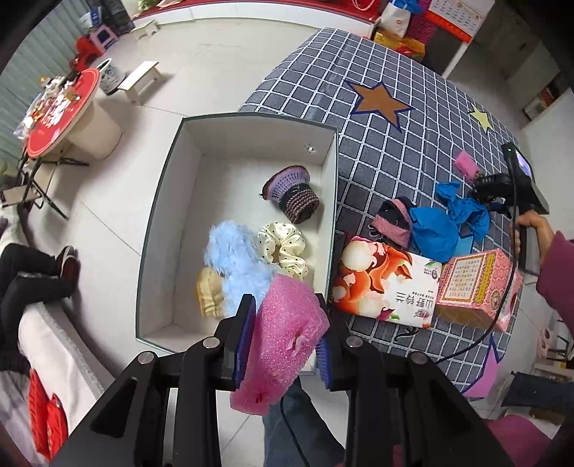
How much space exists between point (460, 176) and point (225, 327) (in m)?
0.493

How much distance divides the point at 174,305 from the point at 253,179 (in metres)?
0.224

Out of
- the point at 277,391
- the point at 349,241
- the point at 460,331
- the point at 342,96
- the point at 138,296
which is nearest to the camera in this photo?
the point at 277,391

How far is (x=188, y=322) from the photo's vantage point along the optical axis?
28.8 centimetres

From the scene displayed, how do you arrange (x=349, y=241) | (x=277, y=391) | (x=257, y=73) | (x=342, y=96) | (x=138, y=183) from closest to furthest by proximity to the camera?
(x=277, y=391) → (x=349, y=241) → (x=342, y=96) → (x=138, y=183) → (x=257, y=73)

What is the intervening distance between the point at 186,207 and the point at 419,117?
491 mm

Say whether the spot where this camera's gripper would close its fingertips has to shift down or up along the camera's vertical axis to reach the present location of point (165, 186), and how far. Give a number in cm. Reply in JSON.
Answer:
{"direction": "up", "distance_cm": 10.5}

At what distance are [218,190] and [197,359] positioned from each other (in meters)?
0.289

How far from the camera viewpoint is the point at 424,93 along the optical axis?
0.360m

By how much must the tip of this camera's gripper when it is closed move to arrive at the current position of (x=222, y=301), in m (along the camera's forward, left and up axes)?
(0.135, 0.074, -0.036)

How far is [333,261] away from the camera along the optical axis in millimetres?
249

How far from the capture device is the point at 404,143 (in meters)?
0.338

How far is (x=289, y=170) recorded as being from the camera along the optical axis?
0.279m

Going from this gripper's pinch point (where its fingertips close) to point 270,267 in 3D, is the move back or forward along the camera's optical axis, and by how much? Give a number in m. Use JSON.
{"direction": "forward", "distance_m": 0.117}

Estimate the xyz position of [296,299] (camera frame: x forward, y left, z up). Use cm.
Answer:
(9.8, -0.7, -2.4)

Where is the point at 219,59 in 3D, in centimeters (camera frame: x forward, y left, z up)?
(105.5, 41.9, 124.9)

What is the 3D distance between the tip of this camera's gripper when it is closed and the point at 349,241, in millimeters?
150

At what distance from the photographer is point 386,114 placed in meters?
0.347

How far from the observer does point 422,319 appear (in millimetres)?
232

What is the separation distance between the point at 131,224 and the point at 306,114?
3.128ft

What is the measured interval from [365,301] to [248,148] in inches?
10.49

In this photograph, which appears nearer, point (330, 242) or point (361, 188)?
point (330, 242)

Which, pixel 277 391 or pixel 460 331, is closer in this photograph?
pixel 277 391

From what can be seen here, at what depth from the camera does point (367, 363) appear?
6.5 cm

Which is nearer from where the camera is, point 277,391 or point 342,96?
point 277,391

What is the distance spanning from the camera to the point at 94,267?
2.820 feet

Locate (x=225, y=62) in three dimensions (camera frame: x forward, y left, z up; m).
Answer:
(1.048, 0.372, 1.196)
